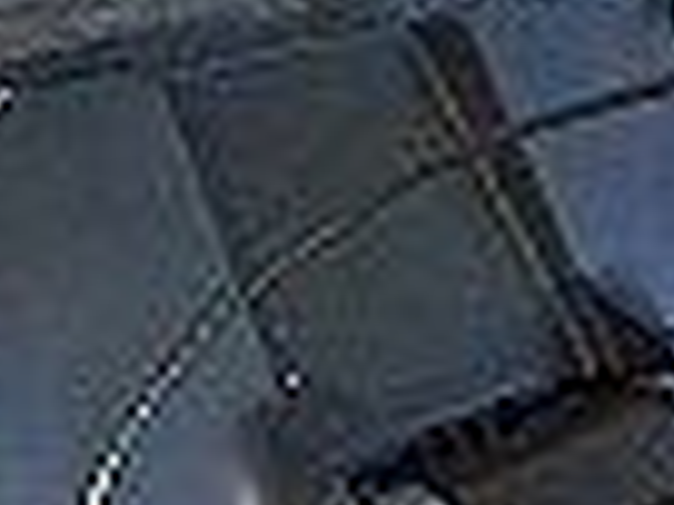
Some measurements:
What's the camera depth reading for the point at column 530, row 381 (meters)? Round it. 0.50m
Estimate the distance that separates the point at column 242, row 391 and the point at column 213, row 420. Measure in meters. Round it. 0.02m
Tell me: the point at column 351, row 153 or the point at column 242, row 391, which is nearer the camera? The point at column 242, row 391
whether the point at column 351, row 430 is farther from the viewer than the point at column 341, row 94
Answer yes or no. No
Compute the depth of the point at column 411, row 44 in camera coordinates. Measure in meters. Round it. 0.57m
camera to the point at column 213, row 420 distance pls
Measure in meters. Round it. 0.42m
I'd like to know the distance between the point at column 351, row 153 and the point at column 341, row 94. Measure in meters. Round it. 0.04m
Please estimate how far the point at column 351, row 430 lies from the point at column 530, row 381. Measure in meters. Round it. 0.11m
